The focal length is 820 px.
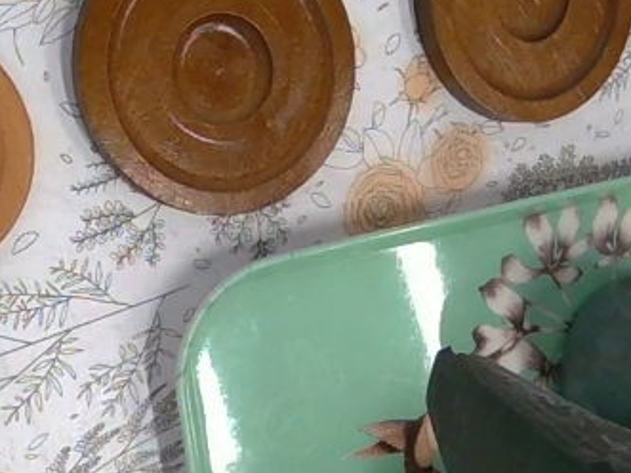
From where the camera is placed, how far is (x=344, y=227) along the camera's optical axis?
1.138ft

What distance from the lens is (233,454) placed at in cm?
33.2

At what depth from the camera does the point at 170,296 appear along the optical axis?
1.032 ft

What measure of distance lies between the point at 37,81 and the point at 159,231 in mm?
71

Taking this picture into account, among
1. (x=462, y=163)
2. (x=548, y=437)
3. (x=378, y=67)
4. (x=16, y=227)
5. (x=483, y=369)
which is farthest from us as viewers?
(x=462, y=163)

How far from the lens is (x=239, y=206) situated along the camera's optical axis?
12.34 inches

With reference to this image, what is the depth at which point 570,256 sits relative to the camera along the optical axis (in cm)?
40.1

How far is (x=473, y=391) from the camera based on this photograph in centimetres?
13.3

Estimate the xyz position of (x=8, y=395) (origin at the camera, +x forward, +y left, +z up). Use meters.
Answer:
(0.290, 0.114, -0.059)

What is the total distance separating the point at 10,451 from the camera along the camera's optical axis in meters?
0.292

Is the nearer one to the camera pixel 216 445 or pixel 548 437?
pixel 548 437

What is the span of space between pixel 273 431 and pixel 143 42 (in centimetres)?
16.4

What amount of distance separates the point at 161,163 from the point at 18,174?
0.169 ft

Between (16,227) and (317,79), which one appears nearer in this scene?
(16,227)

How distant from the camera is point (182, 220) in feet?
1.027

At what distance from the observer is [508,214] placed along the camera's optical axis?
0.377 meters

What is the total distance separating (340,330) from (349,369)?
0.70 inches

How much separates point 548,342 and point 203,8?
0.225 meters

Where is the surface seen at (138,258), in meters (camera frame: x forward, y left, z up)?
(0.307, 0.068, -0.008)

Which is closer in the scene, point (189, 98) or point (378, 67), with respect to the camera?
point (189, 98)

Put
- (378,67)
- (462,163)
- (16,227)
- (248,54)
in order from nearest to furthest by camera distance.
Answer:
(16,227), (248,54), (378,67), (462,163)

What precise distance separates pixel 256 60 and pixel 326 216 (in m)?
0.071

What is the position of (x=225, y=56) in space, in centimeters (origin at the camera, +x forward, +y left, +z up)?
(30.7, 3.4, 6.7)
